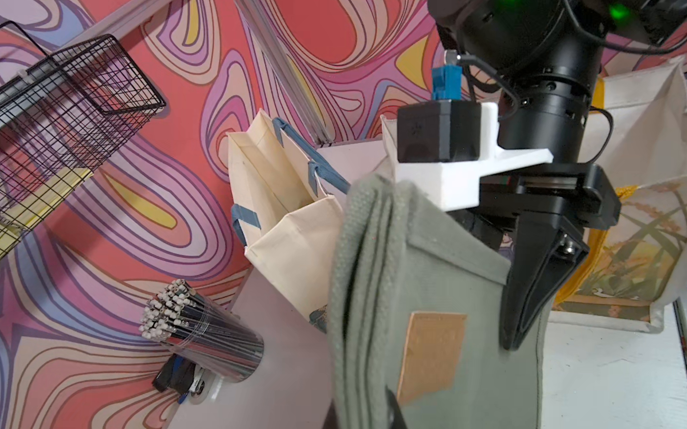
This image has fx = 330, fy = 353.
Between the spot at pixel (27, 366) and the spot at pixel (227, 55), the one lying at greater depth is the spot at pixel (227, 55).
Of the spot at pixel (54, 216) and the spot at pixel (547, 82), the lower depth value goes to the spot at pixel (547, 82).
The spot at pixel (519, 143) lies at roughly 21.1 centimetres from the camera.
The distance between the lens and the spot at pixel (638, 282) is 32.8 centimetres.
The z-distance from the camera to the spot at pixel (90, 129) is 52.6 centimetres.
